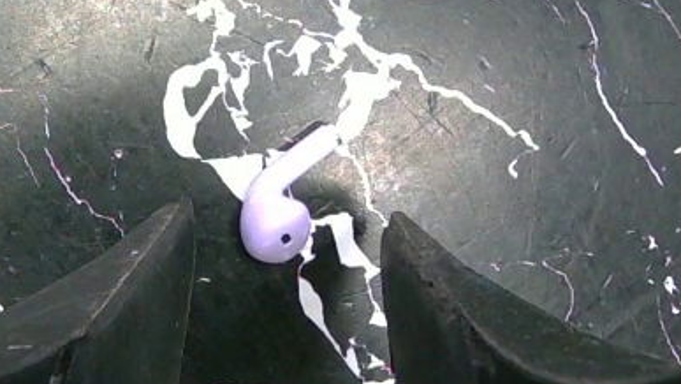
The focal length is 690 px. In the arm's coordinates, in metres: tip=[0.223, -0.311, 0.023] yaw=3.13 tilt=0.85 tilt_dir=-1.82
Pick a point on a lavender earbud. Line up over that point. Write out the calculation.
Lavender earbud: at (273, 221)
Spot straight below the gripper: (283, 225)
Gap right in the image: about -0.003 m
Gap up in the image: about 0.001 m
Image right, in the arm's axes = (cos(yaw), sin(yaw)) = (cos(3.13), sin(3.13)) = (-1.000, 0.012)
Image up, in the arm's axes = (-sin(yaw), cos(yaw)) = (-0.012, -1.000)
Move = gap right * image right + gap up * image up = -0.003 * (-1.000, 0.012) + 0.001 * (-0.012, -1.000) = (0.003, -0.001) m
Goal = tip + move = (0.223, -0.311) + (0.003, -0.001) = (0.226, -0.312) m
Length of the move = sqrt(0.003^2 + (-0.001)^2) = 0.003 m
Lined up before moving (within 0.02 m)? 0.003 < 0.02, so yes
